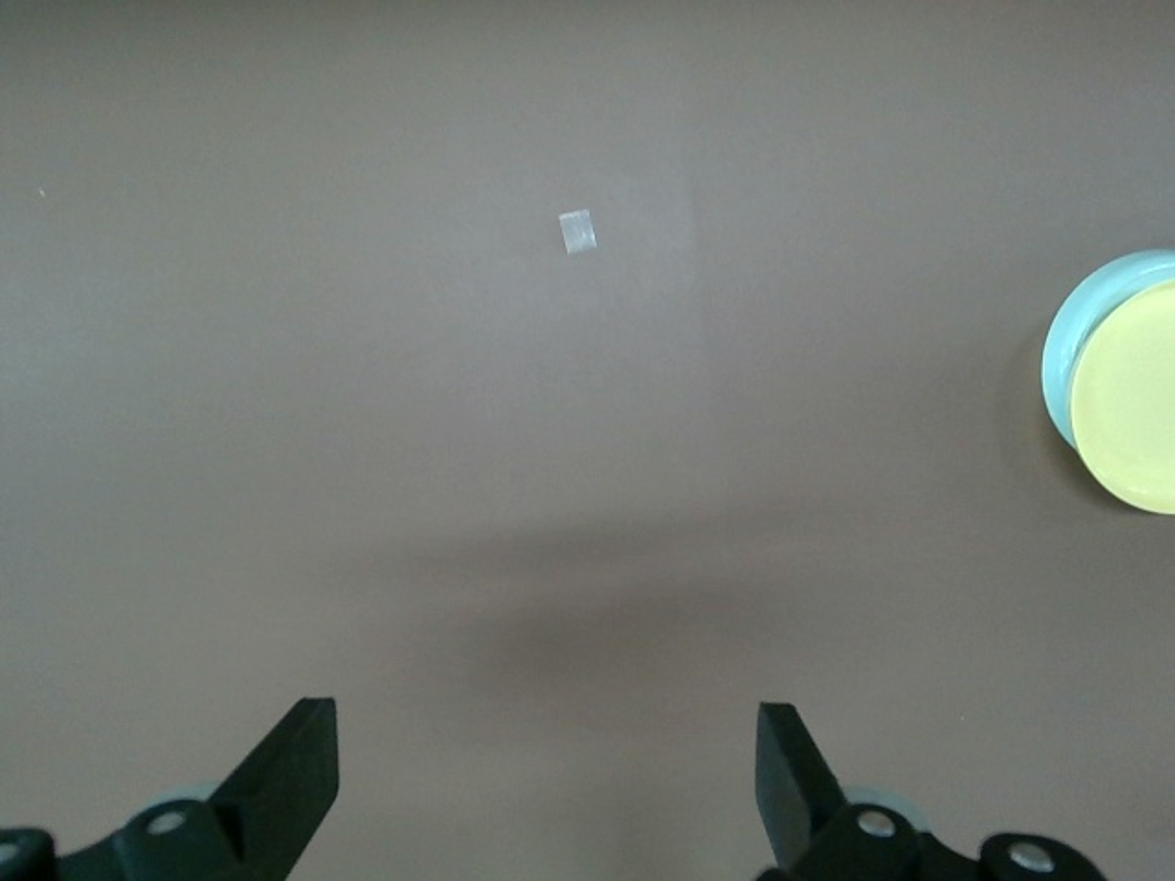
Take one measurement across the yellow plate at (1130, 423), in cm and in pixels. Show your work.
Real size: about 15.5 cm
Opposite edges: (1122, 303), (1122, 500)
Size in pixels = 500 - 303 = 197 px
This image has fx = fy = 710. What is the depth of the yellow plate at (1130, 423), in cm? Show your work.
Depth = focal length * real size / size in pixels = 710 * 15.5 / 197 = 55.9 cm
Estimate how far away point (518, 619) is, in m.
0.604
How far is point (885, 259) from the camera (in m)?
0.566
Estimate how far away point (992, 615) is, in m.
0.604
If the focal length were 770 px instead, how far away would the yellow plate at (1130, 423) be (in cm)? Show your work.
Depth = focal length * real size / size in pixels = 770 * 15.5 / 197 = 60.6 cm
